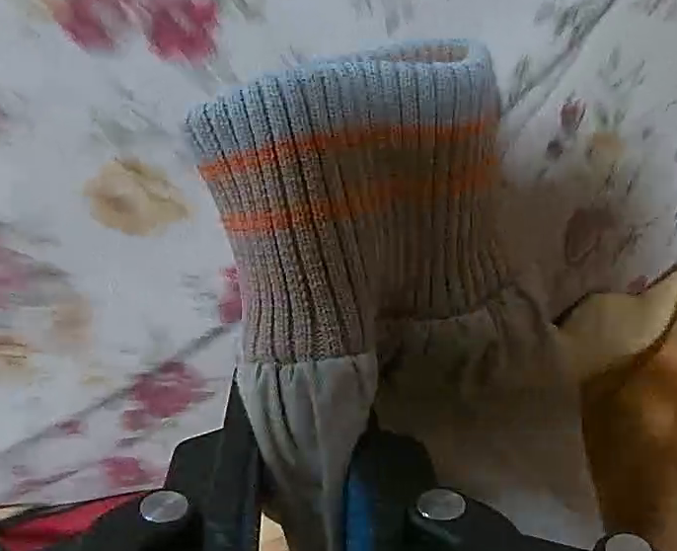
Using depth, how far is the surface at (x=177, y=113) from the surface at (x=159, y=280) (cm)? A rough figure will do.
5 cm

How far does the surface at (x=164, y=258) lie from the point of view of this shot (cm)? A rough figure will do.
17 cm

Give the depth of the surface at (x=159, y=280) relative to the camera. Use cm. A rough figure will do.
17 cm

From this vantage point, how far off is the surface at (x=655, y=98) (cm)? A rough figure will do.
16 cm

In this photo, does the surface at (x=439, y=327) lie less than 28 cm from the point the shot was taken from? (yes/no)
yes

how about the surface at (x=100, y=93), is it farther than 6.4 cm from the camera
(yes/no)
yes

